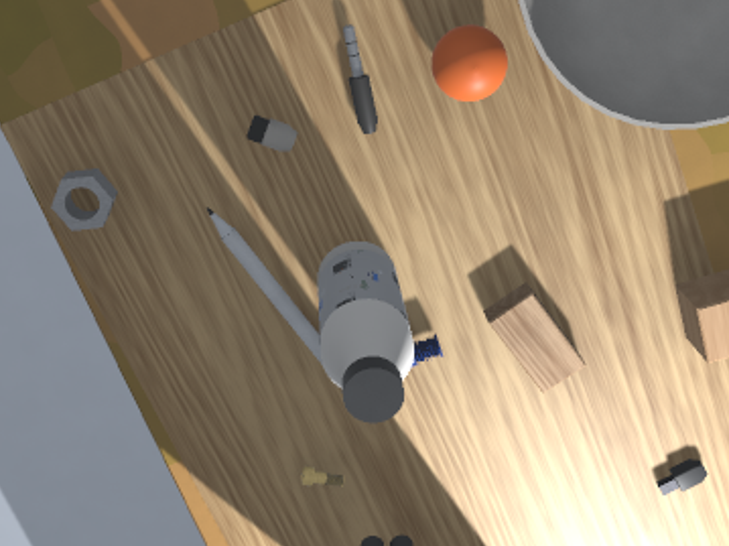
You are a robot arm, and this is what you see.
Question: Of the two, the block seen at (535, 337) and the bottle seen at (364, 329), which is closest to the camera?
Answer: the bottle

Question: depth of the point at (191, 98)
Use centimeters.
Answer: ~57.6 centimeters

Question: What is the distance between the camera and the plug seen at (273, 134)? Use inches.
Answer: ~22.5 inches

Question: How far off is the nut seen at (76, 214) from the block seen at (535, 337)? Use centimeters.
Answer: ~29.2 centimeters

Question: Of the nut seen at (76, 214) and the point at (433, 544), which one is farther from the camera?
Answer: the point at (433, 544)

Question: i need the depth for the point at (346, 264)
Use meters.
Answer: ~0.581 meters

